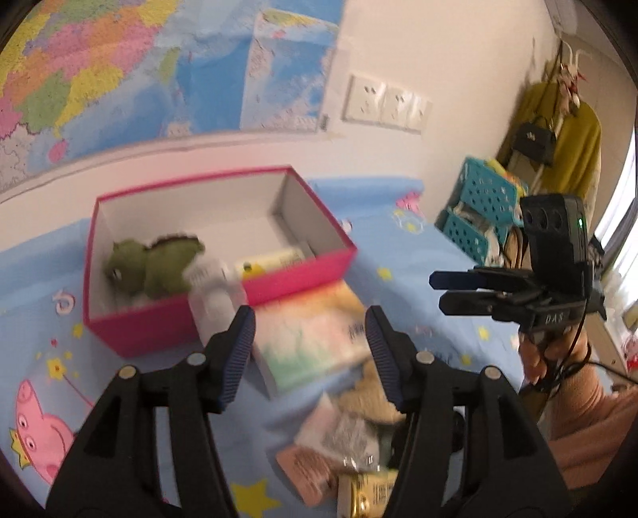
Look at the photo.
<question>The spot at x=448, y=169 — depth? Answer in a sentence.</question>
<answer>I'd say 26.7 inches.</answer>
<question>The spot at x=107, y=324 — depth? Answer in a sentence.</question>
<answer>I'd say 5.7 inches.</answer>
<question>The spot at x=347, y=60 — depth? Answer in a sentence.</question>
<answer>I'd say 12.0 inches.</answer>
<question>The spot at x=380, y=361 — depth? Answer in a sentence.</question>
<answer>I'd say 3.5 inches.</answer>
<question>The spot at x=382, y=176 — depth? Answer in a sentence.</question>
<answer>I'd say 21.2 inches.</answer>
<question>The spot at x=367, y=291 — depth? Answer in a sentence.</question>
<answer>I'd say 13.5 inches.</answer>
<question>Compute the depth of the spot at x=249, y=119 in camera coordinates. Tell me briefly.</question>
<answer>Close to 12.2 inches.</answer>
